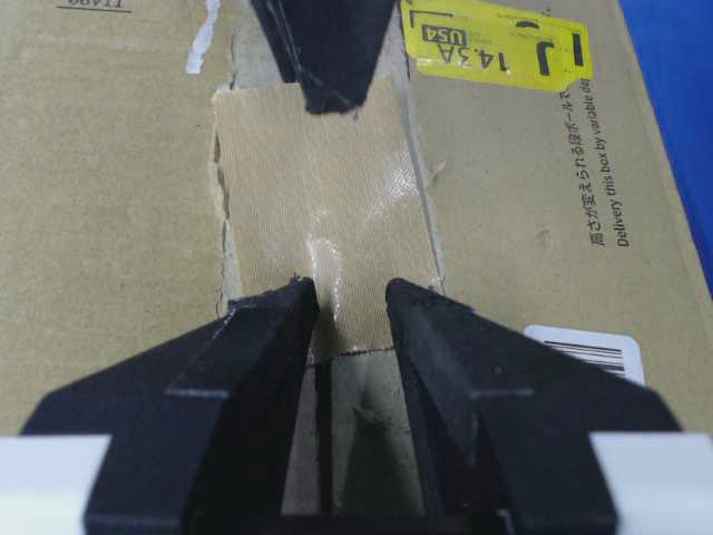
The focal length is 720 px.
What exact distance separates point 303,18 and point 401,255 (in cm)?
7.8

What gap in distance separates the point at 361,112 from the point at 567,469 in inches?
5.37

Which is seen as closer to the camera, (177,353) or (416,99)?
(177,353)

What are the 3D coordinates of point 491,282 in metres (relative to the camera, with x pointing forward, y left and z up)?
(0.181, -0.035, -0.001)

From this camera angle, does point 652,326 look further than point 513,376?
Yes

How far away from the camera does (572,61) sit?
22.2cm

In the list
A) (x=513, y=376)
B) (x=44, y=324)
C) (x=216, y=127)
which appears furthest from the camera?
(x=216, y=127)

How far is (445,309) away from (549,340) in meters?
0.06

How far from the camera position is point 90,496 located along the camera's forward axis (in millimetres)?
78

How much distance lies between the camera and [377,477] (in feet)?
0.52

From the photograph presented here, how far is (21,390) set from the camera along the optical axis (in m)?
0.16

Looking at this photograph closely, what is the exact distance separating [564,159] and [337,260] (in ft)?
0.24

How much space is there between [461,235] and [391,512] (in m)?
0.07

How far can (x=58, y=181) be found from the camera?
0.598ft

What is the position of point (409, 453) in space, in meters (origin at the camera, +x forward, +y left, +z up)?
(0.161, -0.013, -0.039)

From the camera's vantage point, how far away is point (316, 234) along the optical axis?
0.586 feet

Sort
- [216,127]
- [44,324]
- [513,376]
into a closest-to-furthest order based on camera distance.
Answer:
1. [513,376]
2. [44,324]
3. [216,127]

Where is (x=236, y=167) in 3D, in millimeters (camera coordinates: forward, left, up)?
(186, 30, 28)

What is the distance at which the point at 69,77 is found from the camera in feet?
0.65

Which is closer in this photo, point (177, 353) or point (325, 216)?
point (177, 353)

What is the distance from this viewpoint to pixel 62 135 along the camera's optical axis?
0.19 metres

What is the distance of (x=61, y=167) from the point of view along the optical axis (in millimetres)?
184

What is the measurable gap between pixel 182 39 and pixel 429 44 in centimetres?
7.2
